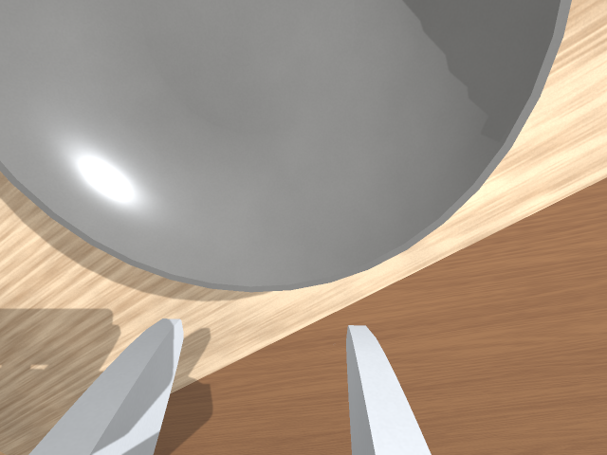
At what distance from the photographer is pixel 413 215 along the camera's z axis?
0.477 feet

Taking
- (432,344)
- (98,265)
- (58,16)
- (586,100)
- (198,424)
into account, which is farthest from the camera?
(198,424)

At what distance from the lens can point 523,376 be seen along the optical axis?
0.238 m

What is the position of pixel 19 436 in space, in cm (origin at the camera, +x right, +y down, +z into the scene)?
(-21.4, 15.7, 28.6)

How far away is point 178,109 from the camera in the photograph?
0.516 ft

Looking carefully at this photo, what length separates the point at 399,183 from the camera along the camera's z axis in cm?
15.1

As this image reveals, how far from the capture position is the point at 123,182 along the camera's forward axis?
15.7 cm

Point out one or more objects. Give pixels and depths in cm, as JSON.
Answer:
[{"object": "bowl", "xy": [265, 125], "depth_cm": 16.0}]

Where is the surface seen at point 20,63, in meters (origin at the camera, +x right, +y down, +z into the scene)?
(-0.099, -0.057, 0.134)

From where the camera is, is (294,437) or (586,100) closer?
(586,100)

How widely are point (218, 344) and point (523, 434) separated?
0.222 m

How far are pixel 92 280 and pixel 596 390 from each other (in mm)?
313

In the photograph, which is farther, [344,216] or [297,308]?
[297,308]

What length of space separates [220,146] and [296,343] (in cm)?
12.7

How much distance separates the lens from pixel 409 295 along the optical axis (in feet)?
0.684

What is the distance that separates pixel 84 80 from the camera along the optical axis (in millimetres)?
146

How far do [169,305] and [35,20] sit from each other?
14.5 cm

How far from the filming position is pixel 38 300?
0.715 feet
